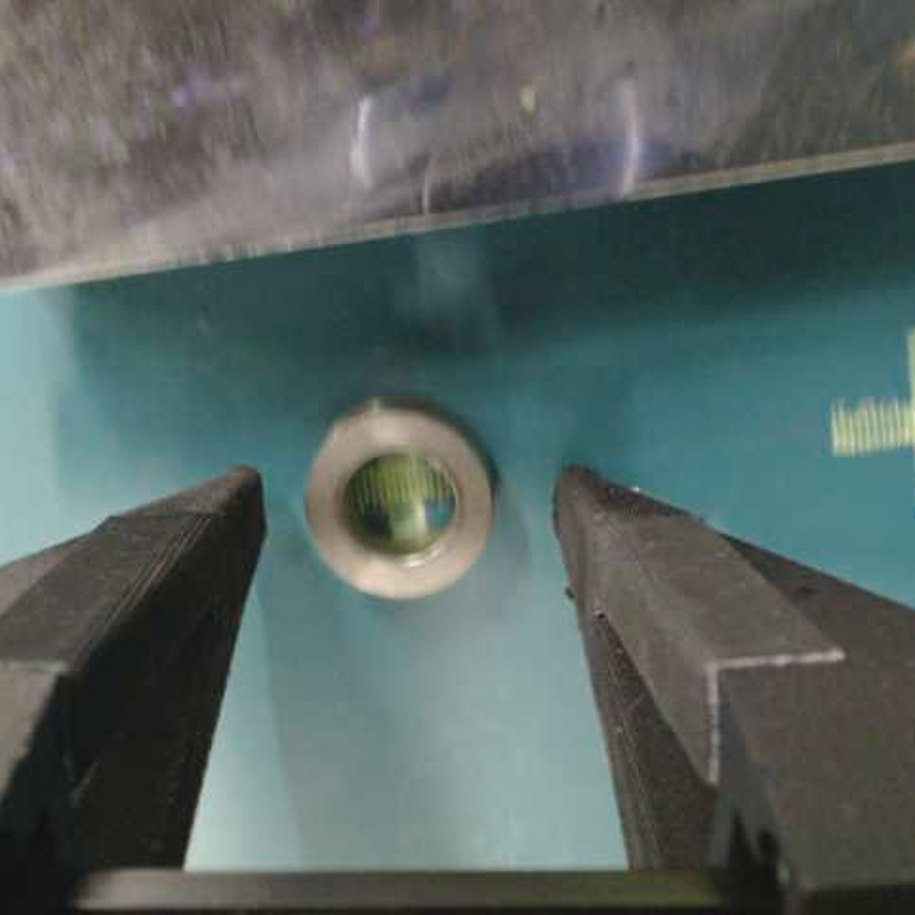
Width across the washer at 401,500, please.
around 2.6 centimetres
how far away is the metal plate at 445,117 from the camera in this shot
around 13.6 centimetres
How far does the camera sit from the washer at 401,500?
around 17.2 centimetres
